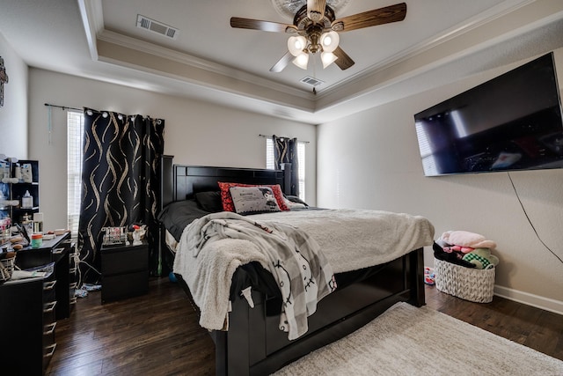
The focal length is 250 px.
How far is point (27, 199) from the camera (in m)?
2.031
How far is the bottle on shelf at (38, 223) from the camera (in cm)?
207.4
